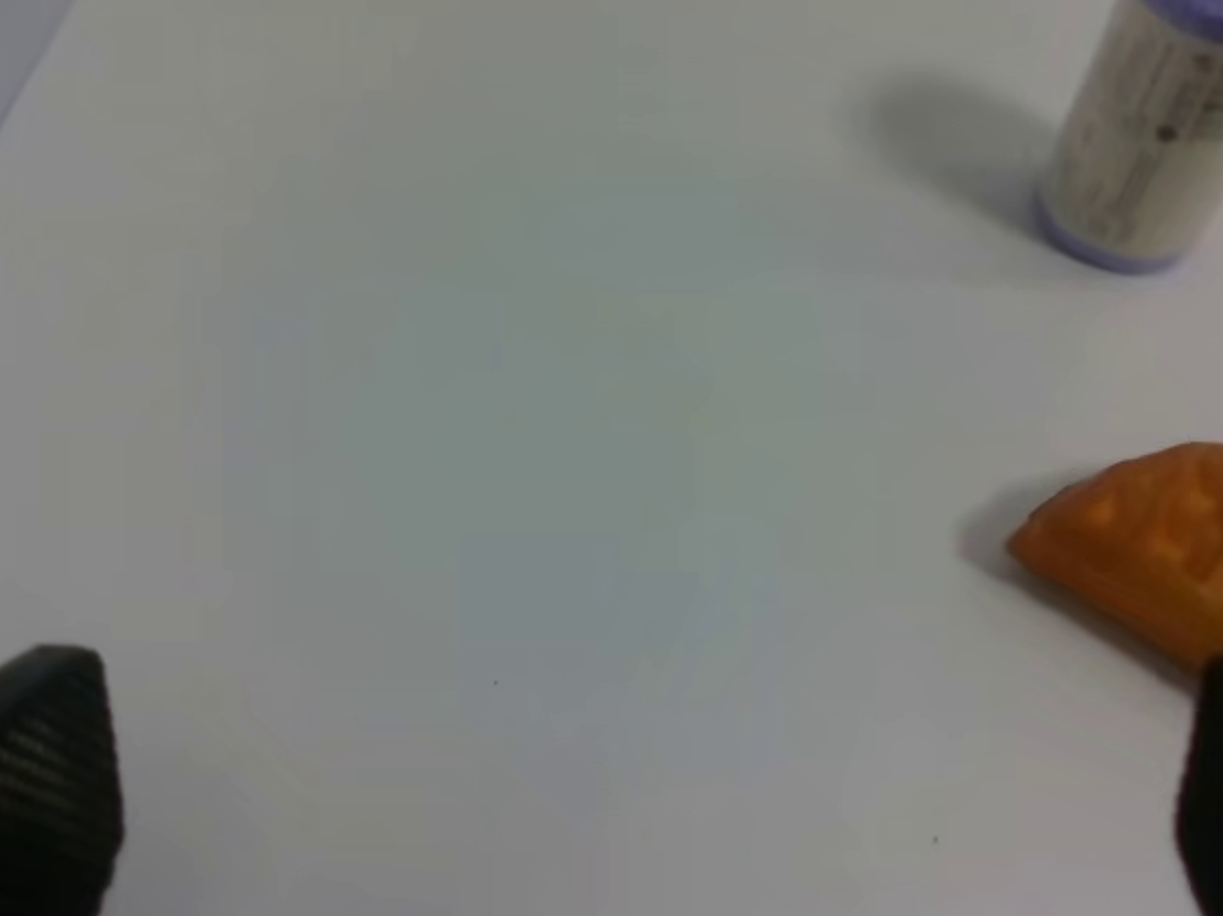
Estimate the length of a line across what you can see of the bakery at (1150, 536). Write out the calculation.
Real size ≈ 6.2 cm
Opposite edges: (1150, 453), (1150, 647)
Size in pixels = 647 − 453 = 194 px
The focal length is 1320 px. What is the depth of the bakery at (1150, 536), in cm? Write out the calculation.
Depth = focal length × real size ÷ size in pixels = 1320 × 6.2 ÷ 194 = 42.2 cm
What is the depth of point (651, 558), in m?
0.428
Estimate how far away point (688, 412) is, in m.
0.468
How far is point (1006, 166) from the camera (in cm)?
55.1
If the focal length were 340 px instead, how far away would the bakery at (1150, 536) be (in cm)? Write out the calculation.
Depth = focal length × real size ÷ size in pixels = 340 × 6.2 ÷ 194 = 10.9 cm
